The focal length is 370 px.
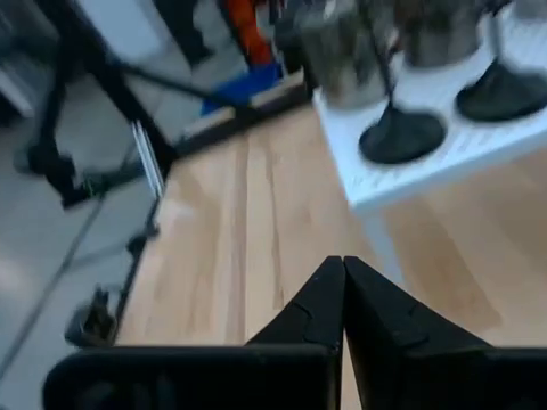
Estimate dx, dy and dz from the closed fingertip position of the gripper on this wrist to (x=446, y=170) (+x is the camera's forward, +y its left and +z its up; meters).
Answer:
(0.136, -0.099, 0.043)

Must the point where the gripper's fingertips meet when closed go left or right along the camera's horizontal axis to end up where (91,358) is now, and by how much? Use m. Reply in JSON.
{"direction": "left", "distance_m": 0.037}

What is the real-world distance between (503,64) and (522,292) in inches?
7.25

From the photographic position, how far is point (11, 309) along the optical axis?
2.350 metres

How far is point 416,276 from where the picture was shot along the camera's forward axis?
34.9cm

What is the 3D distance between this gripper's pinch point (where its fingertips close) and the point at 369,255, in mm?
301

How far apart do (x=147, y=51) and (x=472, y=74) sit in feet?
17.358

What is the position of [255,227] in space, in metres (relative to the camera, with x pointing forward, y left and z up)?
(0.524, 0.024, -0.031)

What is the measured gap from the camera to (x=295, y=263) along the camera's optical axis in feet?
1.432

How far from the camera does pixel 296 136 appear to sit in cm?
67.0

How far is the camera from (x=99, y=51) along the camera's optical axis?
2.218ft

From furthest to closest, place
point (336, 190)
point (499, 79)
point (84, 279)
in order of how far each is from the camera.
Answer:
point (84, 279)
point (336, 190)
point (499, 79)

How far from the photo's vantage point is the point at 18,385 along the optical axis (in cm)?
177.8

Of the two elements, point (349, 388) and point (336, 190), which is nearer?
point (349, 388)

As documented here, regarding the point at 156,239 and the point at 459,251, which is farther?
the point at 156,239

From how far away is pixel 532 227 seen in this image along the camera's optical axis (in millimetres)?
329

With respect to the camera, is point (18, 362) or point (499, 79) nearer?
point (499, 79)

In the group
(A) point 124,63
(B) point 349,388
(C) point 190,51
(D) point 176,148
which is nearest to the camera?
(B) point 349,388

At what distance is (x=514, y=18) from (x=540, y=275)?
0.255 m

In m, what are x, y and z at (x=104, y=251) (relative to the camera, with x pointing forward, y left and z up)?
(2.387, 1.051, -0.289)

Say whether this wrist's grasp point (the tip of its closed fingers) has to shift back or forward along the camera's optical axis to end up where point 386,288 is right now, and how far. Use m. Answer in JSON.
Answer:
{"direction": "back", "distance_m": 0.028}

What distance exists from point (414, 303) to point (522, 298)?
285 mm

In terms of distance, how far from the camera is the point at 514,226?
340 millimetres

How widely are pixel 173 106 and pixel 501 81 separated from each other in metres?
3.823

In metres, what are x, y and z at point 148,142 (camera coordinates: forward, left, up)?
(0.758, 0.247, 0.124)

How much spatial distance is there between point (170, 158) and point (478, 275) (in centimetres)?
66.0

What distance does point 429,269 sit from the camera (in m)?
0.349
